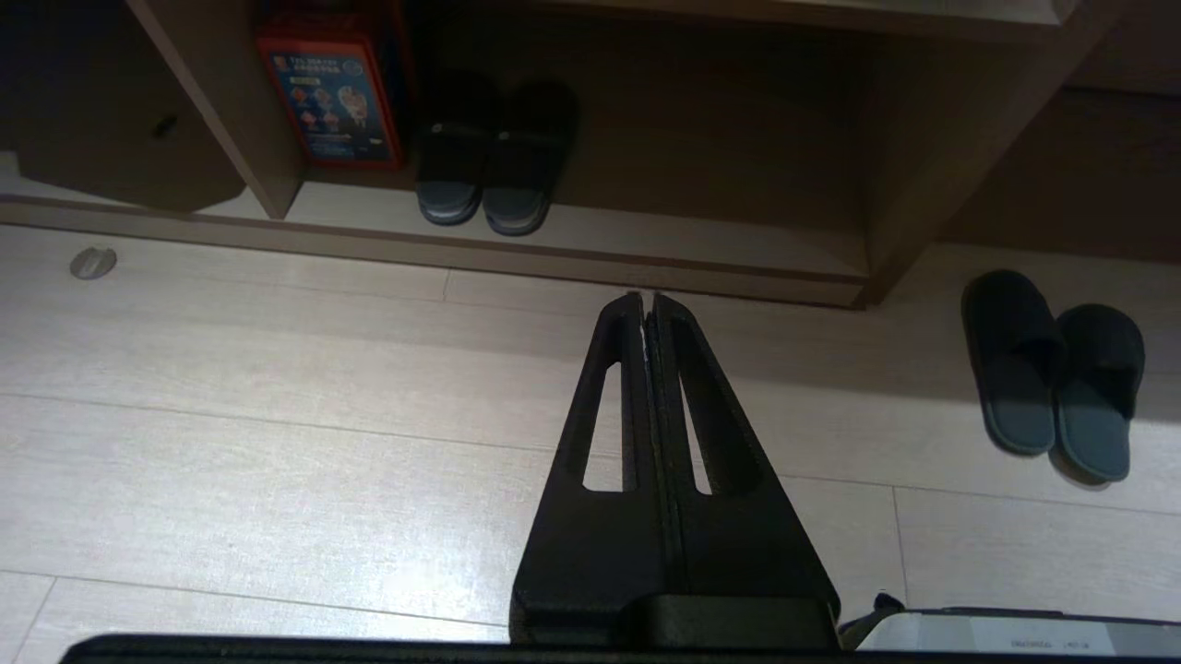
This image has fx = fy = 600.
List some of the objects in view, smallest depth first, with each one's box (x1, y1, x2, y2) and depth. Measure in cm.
red box: [256, 11, 406, 169], 71.7 cm
dark gray slipper: [1056, 304, 1145, 483], 77.1 cm
dark gray slipper: [961, 270, 1065, 455], 77.5 cm
dark gray slipper: [483, 82, 579, 236], 83.2 cm
dark gray slipper: [415, 71, 500, 226], 84.7 cm
wooden cabinet: [0, 0, 1137, 307], 87.9 cm

